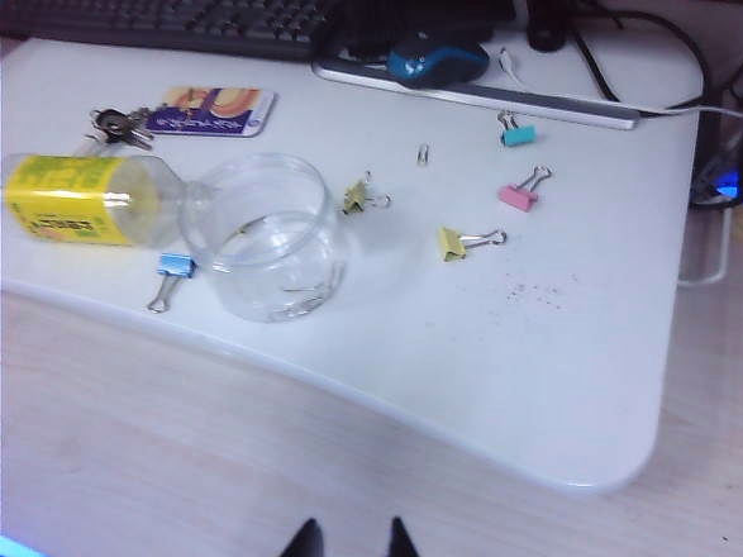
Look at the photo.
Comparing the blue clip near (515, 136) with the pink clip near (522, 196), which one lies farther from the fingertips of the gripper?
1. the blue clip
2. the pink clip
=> 1
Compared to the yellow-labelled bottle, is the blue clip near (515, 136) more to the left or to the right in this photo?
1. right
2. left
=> 1
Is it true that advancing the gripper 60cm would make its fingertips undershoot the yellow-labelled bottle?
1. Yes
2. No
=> 2
